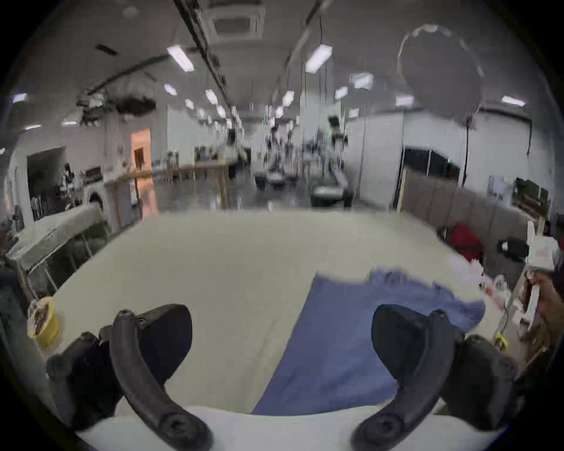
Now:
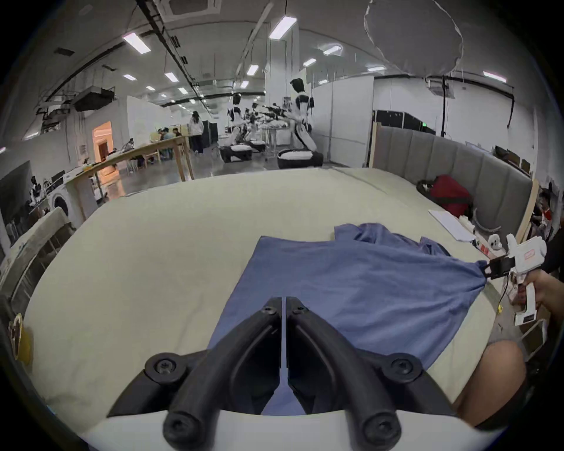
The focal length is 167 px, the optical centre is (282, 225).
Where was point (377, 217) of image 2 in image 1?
[401, 262]
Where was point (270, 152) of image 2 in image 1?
[303, 184]
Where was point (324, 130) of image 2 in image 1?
[354, 165]
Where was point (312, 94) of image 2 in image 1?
[345, 131]
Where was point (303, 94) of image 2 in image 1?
[339, 132]
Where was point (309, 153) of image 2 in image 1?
[341, 190]
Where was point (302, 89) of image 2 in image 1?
[338, 126]
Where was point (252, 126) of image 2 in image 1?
[286, 155]
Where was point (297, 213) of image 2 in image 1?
[340, 256]
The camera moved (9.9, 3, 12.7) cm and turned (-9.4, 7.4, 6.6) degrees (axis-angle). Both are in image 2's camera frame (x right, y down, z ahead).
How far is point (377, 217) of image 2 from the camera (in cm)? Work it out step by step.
Match in image 1: (401, 262)
Lens distortion: too large to triangulate
Depth ≈ 48.7 cm
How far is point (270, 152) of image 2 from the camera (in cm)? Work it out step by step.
Match in image 1: (303, 184)
Lens distortion: small
With the camera's turn undone = (303, 184) rotated by (9.4, -7.4, -6.6) degrees = (275, 153)
Parallax in x = 275 - 270 = 5 px, too small to triangulate
Depth ≈ 436.4 cm
